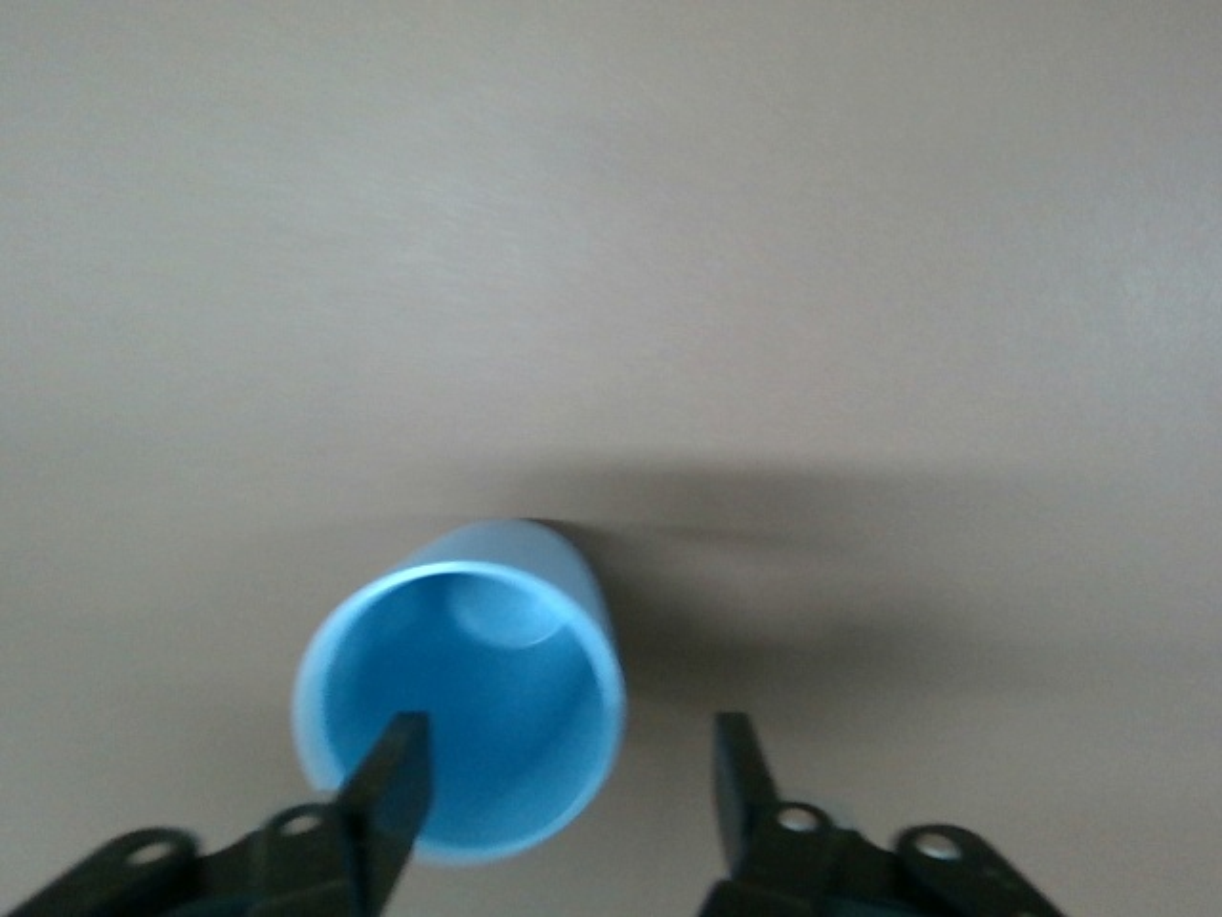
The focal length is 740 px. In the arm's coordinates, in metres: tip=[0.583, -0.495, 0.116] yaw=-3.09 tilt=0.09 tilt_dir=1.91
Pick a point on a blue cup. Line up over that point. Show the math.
Blue cup: at (482, 635)
Where the gripper would land: (581, 575)
Error right in the image ≈ -0.037 m
Error up in the image ≈ -0.019 m
Image right, in the arm's axes = (cos(yaw), sin(yaw)) = (cos(-3.09), sin(-3.09)) = (-0.999, -0.052)
Image up, in the arm's axes = (-sin(yaw), cos(yaw)) = (0.052, -0.999)
Move = error right × image right + error up × image up = -0.037 × (-0.999, -0.052) + (-0.019) × (0.052, -0.999) = (0.036, 0.021) m
New position = tip + move = (0.583, -0.495) + (0.036, 0.021) = (0.619, -0.474) m
Length of the move = √(0.036² + 0.021²) = 0.042 m
Lined up before the move (within 0.02 m)? 0.042 ≥ 0.02, so no
